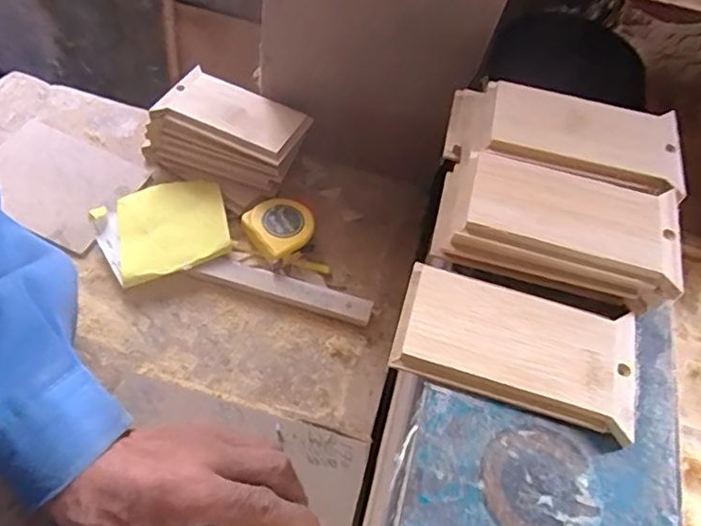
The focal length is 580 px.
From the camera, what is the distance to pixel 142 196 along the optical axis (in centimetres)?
50.2

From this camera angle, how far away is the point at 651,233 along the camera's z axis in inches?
13.13

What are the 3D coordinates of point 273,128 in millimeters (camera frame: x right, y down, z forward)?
(-64, -113, 488)

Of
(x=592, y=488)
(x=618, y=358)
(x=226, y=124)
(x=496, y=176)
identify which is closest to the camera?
(x=592, y=488)

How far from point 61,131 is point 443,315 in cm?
43.5

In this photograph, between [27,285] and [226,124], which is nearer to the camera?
[27,285]

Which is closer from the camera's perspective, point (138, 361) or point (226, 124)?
point (138, 361)

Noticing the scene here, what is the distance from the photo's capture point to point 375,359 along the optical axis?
1.524ft

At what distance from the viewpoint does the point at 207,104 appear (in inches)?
19.87

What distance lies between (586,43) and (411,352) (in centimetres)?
39.2

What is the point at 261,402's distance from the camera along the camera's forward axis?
17.01 inches

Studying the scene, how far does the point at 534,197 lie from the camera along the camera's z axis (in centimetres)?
33.6

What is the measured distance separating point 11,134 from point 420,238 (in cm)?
39.7

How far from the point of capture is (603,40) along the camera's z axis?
52.9cm

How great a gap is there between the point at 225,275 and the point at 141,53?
3.725ft

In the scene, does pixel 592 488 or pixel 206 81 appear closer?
pixel 592 488

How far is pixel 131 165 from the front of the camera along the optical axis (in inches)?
21.31

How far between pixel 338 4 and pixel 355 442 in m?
0.330

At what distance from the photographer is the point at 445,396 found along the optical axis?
29.6 centimetres

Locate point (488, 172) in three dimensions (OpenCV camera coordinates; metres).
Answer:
(0.080, -0.053, 0.342)

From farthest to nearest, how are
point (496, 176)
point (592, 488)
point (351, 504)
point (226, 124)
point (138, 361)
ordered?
1. point (226, 124)
2. point (138, 361)
3. point (351, 504)
4. point (496, 176)
5. point (592, 488)

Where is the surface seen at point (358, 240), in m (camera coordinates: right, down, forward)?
(0.007, -0.020, 0.527)

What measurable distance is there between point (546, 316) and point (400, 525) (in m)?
0.134
